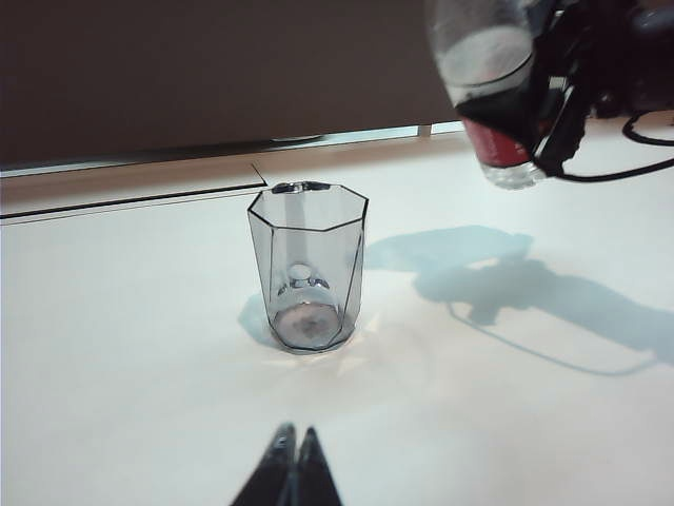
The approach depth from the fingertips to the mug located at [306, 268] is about 196 mm.
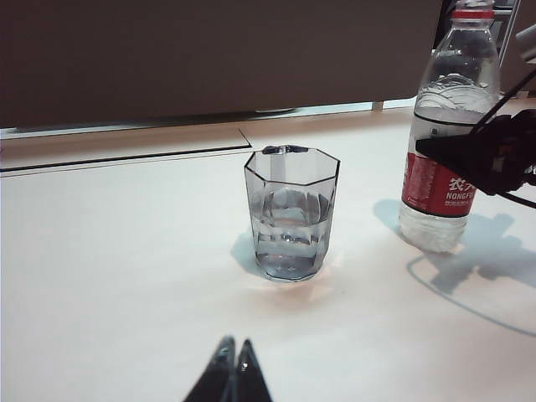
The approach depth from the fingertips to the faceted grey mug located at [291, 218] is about 196 mm.
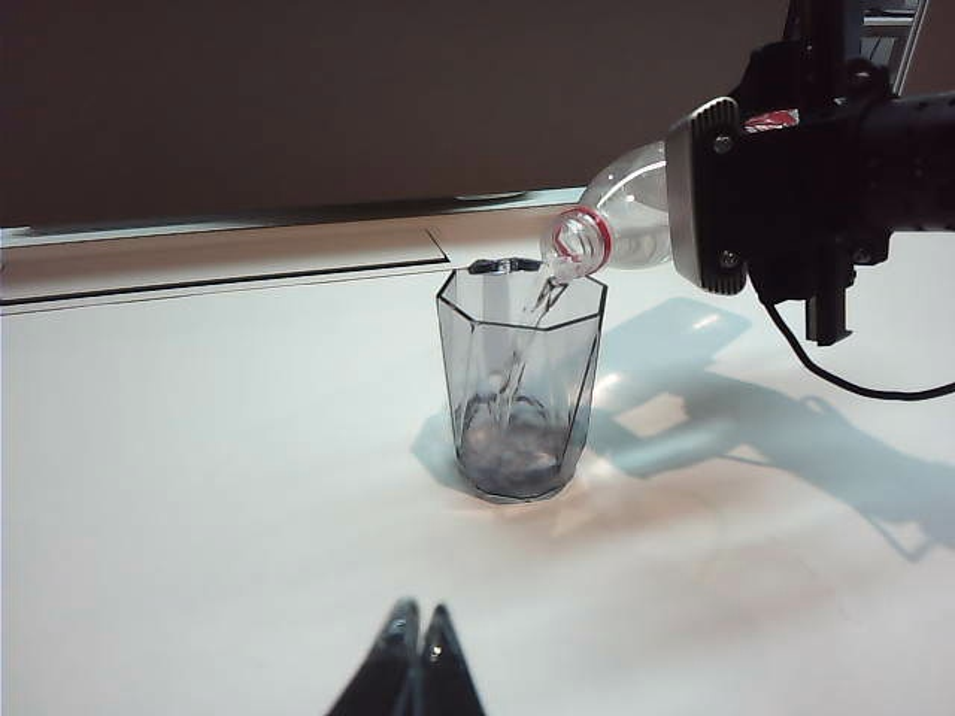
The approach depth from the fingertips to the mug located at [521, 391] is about 195 mm.
